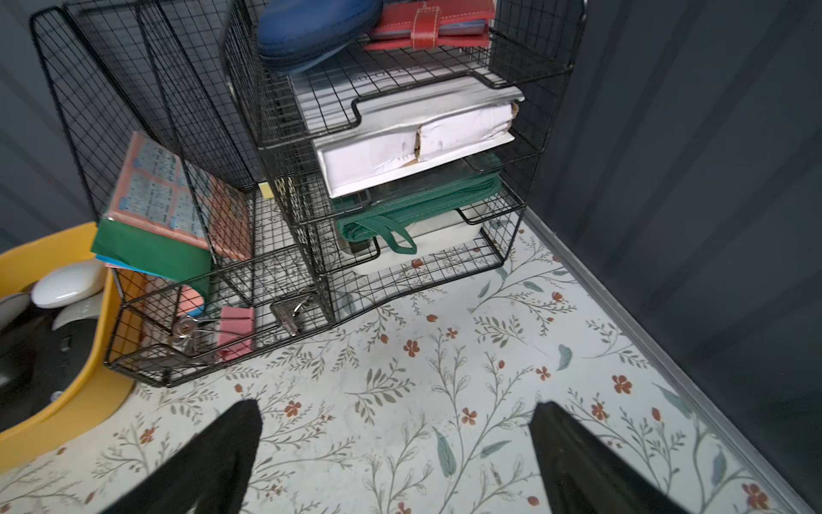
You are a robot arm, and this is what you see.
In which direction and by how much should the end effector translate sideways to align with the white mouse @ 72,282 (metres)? 0.367 metres left
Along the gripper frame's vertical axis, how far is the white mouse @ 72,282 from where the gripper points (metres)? 0.085 metres down
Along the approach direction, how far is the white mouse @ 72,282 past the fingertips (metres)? 0.207 metres
